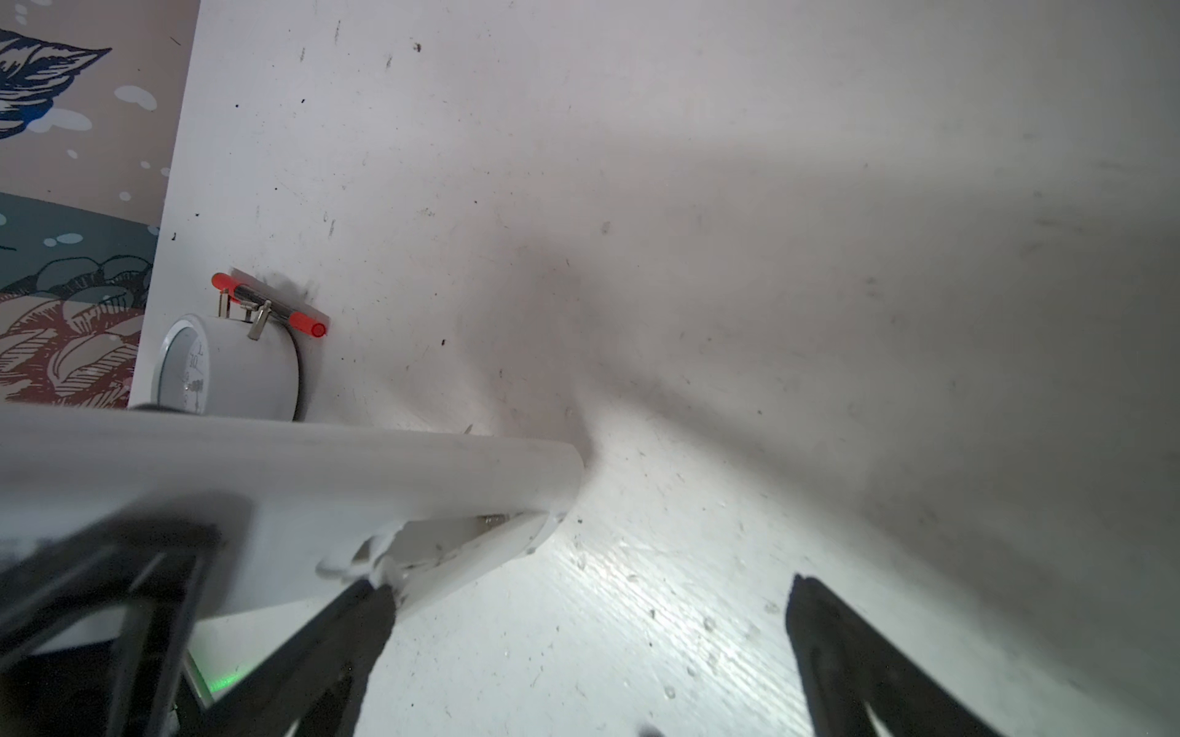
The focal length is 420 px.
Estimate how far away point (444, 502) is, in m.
0.110
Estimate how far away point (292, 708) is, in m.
0.066
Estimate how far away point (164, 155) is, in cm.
42.8
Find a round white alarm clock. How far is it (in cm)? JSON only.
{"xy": [227, 366], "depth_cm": 23.0}
